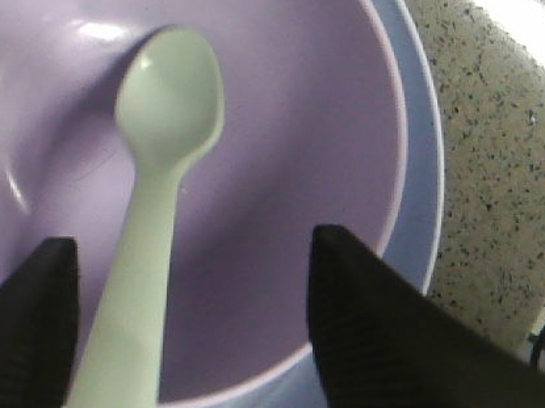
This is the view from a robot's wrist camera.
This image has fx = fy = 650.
How far past the fingertips, in the pointing direction, is the lavender bowl (inches)? A rough figure will do. Number only.
3
Which direction, left or right, aligns the end effector with the lavender bowl?
left
What distance is the spoon from the robot's fingertips (inches)? A rough figure will do. Number only.
4
wrist view, fingers at the lavender bowl, up or down?
up
